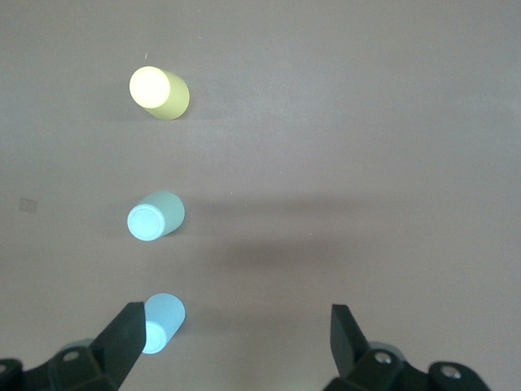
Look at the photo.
> To push the yellow cup near (159, 91) off the farther of the photo's left and right edges, which side of it do I poke, left or right?
left
> Where would you grab the mint cup near (158, 215), its left or right side, to pull it out toward the nearest side edge of the image?
left
> Suppose a toy car drives from the mint cup near (158, 215) straight to the photo's right side. Does it have to cross the middle of the photo?
yes
